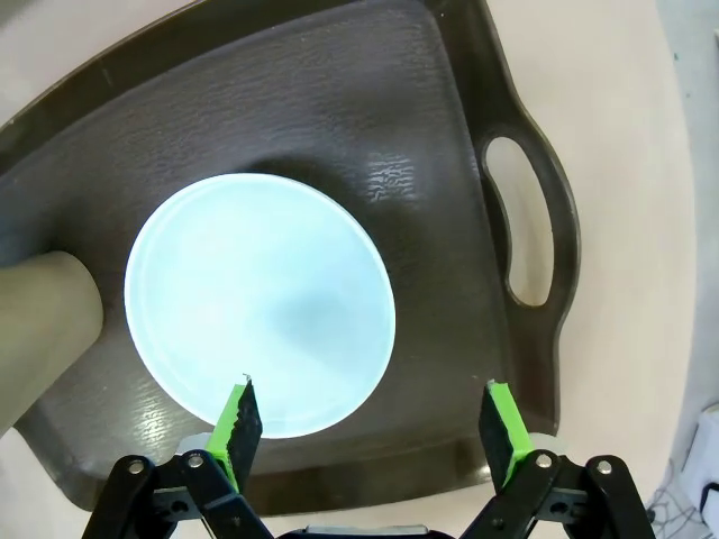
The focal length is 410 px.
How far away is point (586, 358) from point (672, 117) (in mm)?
157

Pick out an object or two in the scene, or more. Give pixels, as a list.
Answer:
- blue bowl (261,307)

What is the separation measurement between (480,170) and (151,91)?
0.170m

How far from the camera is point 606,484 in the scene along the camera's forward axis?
0.080 m

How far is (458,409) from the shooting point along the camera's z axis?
229 millimetres

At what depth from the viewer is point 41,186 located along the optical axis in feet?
0.627

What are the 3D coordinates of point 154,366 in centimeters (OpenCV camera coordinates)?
(-9.2, 4.0, 16.3)

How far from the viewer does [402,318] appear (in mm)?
210

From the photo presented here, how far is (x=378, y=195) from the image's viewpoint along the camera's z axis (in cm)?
19.0

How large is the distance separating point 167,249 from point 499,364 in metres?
0.181

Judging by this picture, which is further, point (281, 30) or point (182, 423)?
point (182, 423)

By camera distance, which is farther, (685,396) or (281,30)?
(685,396)

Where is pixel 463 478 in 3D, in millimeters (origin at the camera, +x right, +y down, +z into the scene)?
(62, 122, 221)

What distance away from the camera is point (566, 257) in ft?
0.548

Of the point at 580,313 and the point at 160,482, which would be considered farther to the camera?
the point at 580,313

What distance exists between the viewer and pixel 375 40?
0.165 m

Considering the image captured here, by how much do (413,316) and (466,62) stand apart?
129 mm

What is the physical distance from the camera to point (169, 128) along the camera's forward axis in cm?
17.9
